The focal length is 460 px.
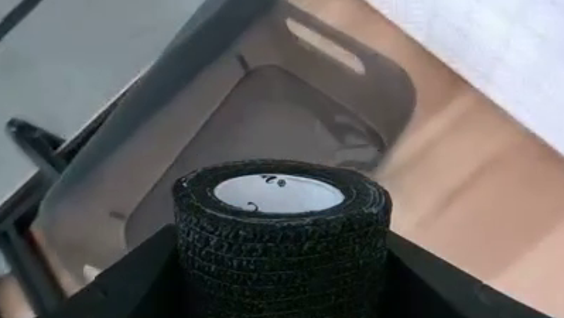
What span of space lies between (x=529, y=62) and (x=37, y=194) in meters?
0.336

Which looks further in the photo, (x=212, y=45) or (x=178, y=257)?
(x=212, y=45)

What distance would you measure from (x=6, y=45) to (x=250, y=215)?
1.748 meters

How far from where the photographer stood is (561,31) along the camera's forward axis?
8.52 inches

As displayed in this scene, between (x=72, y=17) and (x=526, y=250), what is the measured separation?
1548 millimetres

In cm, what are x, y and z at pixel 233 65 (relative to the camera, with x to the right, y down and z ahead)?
(-3.9, -7.3, 35.7)

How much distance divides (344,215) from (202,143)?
279 mm

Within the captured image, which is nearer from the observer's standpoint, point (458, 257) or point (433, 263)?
point (433, 263)

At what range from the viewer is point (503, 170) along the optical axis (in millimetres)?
307

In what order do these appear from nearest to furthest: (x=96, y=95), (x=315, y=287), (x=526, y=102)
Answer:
(x=315, y=287), (x=526, y=102), (x=96, y=95)

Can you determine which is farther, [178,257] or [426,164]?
[426,164]

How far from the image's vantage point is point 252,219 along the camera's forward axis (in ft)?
0.253

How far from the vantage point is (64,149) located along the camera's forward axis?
0.346 meters

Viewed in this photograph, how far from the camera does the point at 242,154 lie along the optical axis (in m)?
0.339

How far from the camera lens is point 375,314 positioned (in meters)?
0.090

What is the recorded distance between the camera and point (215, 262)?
3.05 inches

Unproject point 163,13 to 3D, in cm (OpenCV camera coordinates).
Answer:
(-37.5, -45.7, 140.6)

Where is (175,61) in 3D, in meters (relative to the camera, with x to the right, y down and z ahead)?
(-0.082, -0.075, 0.344)

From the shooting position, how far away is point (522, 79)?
27.2 cm

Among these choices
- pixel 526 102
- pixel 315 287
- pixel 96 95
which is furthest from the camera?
pixel 96 95

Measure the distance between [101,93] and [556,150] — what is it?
1285mm

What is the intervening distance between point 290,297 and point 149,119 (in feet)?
0.964

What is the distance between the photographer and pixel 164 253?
8.4 cm
